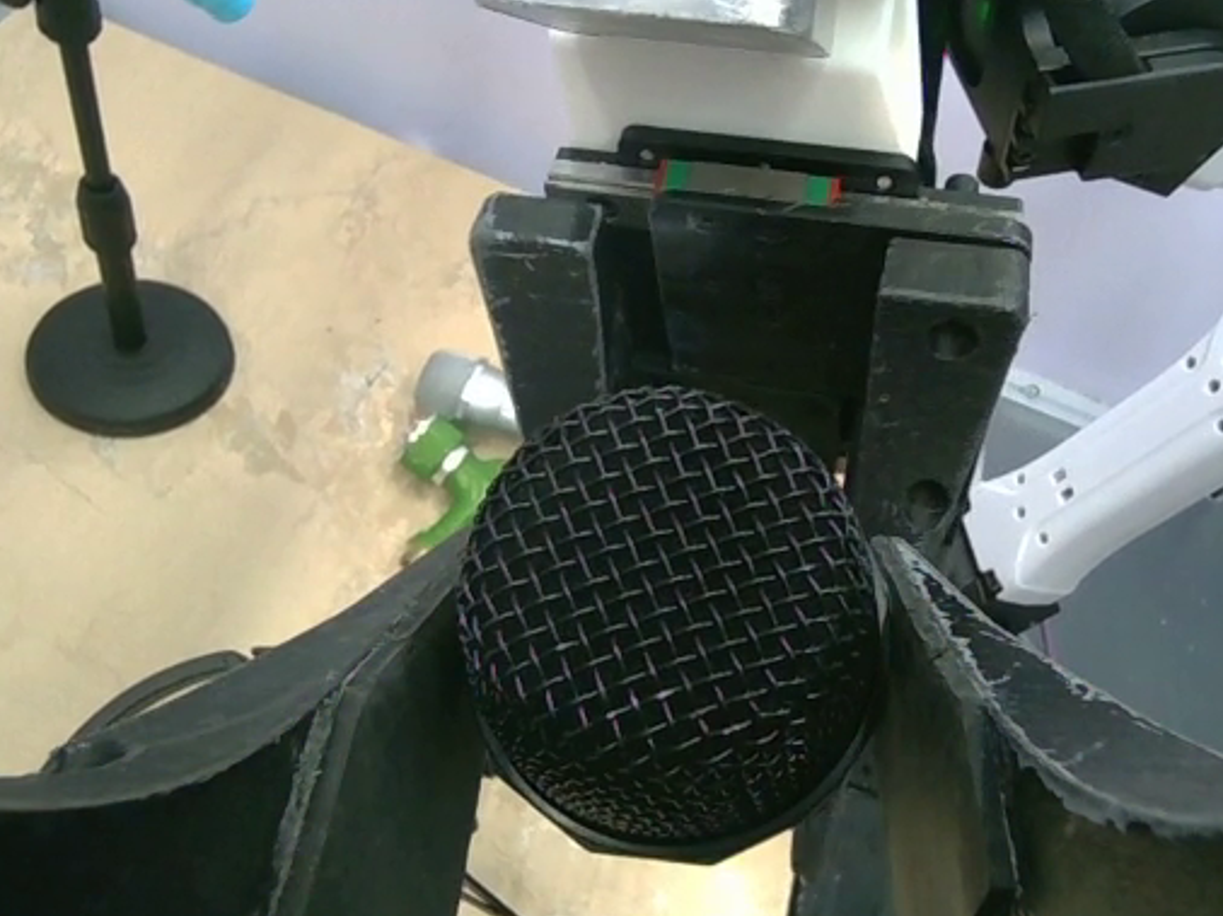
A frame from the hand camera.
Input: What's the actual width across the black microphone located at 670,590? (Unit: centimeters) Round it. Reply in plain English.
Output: Edge to edge, the black microphone located at 670,590 spans 5 cm.
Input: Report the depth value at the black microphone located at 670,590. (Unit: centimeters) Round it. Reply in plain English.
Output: The black microphone located at 670,590 is at a depth of 11 cm.
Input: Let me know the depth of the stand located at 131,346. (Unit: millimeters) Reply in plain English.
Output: The stand located at 131,346 lies at roughly 611 mm from the camera.
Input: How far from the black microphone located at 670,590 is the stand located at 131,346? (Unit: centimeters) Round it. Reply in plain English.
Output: From the stand located at 131,346 to the black microphone located at 670,590 it is 61 cm.
